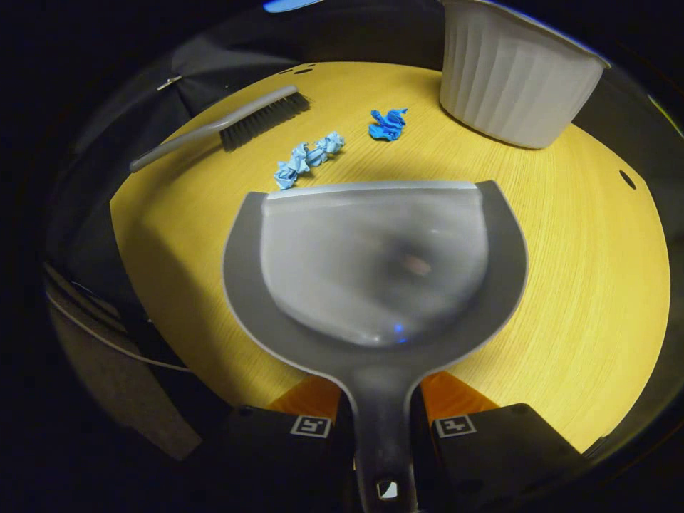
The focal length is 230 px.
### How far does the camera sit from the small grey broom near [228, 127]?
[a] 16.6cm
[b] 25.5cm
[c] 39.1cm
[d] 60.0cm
b

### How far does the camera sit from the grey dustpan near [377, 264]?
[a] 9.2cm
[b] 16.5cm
b

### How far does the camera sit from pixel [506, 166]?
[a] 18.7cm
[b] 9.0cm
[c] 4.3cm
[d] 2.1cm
a

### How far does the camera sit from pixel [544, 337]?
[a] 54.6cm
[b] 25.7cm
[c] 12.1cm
c

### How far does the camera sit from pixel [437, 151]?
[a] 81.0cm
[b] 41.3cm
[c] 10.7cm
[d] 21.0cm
d

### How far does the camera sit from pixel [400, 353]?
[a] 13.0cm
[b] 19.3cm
a

